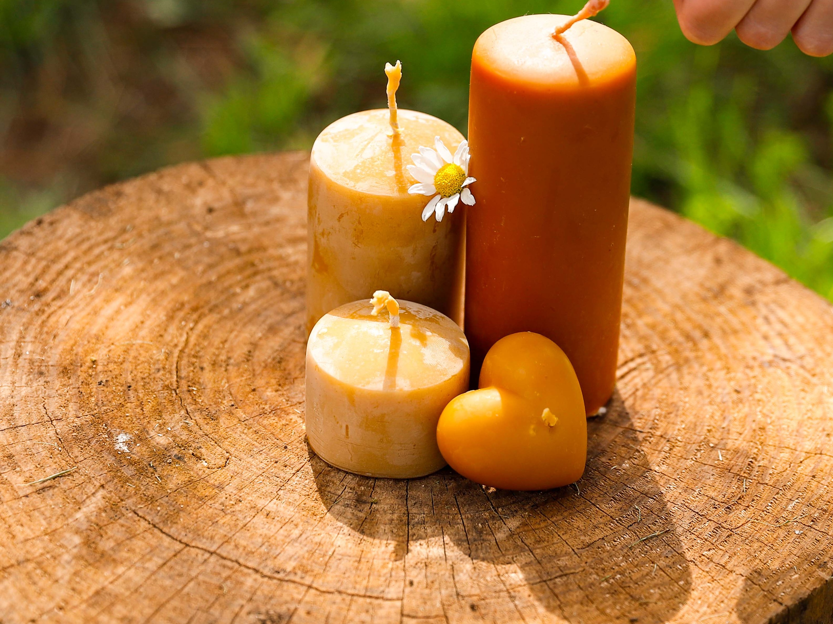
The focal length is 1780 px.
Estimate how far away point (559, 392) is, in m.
0.552
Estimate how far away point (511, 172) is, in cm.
56.1
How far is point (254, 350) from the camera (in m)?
0.617
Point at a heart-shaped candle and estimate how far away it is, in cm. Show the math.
Position in the image: (519, 418)
Opposite edges: (491, 486), (551, 340)
Size in pixels = sqrt((551 - 491)^2 + (486 - 340)^2) = 158 px
Real size: about 4.9 cm
Distance = focal length * real size / size in pixels = 1780 * 4.9 / 158 = 55.2 cm
